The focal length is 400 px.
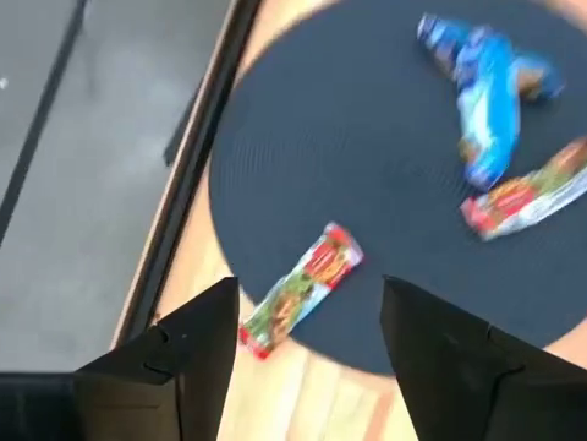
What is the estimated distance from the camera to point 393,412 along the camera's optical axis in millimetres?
329

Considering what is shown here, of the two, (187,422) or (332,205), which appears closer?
(187,422)

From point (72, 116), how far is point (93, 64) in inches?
9.72

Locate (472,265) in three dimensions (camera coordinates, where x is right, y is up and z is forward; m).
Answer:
(0.149, -0.037, 0.335)

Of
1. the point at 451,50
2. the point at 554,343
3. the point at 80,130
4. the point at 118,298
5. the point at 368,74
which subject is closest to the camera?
the point at 554,343

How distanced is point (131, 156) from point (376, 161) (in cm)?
135.7

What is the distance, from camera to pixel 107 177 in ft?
5.00

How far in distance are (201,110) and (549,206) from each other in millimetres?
334

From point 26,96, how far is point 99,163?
0.53 meters

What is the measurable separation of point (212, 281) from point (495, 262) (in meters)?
0.26

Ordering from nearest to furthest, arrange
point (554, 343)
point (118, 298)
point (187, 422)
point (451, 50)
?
point (187, 422)
point (554, 343)
point (451, 50)
point (118, 298)

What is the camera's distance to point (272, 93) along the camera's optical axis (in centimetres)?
41.2

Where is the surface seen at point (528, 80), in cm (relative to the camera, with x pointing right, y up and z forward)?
(19.2, 11.5, 33.1)

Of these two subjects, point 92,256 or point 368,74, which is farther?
point 92,256

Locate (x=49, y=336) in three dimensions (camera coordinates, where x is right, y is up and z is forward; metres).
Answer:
(-0.924, -0.438, 1.443)

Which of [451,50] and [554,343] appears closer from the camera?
[554,343]

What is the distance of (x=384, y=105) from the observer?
38.1 cm

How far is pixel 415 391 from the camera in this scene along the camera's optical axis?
0.09 metres

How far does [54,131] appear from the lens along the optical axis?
5.369ft

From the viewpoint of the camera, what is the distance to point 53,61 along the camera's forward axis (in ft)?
5.50

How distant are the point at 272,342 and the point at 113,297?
4.105 feet

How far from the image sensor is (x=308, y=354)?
35.3 centimetres

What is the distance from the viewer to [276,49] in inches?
16.64
